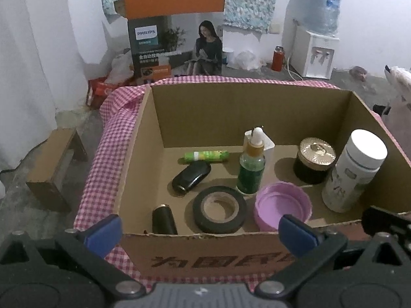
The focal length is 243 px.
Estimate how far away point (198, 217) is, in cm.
28.1
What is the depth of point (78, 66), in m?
1.16
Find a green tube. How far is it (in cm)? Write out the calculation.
Position in the image: (206, 155)
Opposite edges: (182, 157), (229, 156)
Apparent size = sqrt((229 - 182)^2 + (157 - 156)^2) = 47 px
Physical size ≈ 6.9 cm
Distance = focal length * physical size / apparent size = 243 * 6.9 / 47 = 35.7 cm
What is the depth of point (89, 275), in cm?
6.3
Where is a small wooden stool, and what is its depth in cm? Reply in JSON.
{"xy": [55, 165], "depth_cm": 76.1}
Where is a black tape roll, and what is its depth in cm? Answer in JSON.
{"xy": [219, 208], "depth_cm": 29.9}
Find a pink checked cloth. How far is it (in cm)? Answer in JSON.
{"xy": [107, 146], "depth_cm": 38.3}
